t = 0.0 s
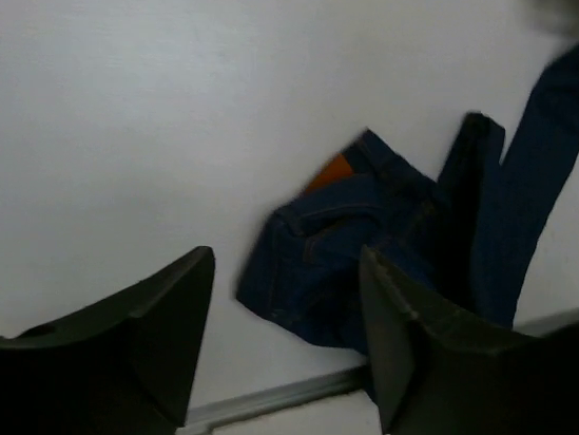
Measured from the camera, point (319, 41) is 441mm away.
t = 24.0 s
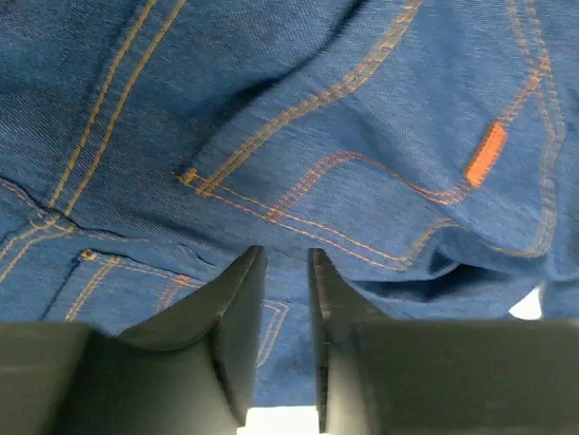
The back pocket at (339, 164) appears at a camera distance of 172mm.
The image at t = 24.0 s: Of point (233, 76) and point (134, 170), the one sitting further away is point (134, 170).
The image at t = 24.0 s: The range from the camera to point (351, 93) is 127mm.
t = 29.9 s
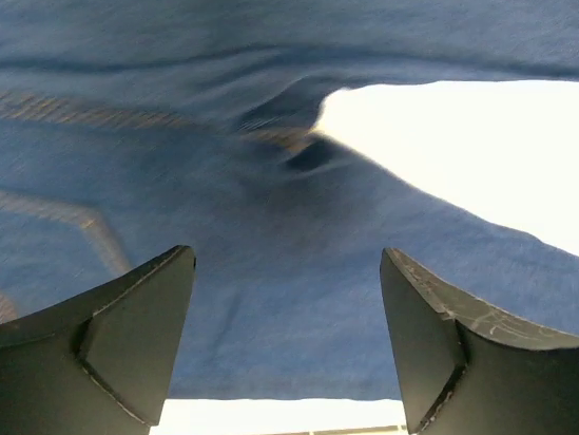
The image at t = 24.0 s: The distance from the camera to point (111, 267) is 215mm.
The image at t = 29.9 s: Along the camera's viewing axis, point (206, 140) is 182mm out.
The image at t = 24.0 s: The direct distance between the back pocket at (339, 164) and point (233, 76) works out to 61mm.
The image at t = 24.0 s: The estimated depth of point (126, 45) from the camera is 127mm.
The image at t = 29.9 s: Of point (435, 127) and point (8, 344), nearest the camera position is point (8, 344).
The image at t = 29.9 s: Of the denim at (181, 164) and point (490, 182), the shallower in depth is the denim at (181, 164).
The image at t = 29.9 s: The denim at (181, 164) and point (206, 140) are 17mm apart.
